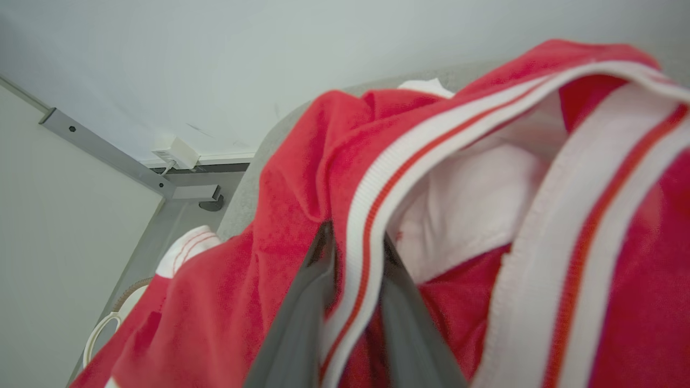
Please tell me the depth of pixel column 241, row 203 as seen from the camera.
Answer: 19.8 centimetres
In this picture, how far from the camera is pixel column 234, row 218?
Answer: 19.7 centimetres
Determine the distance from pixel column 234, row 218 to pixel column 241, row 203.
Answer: 1.2 centimetres
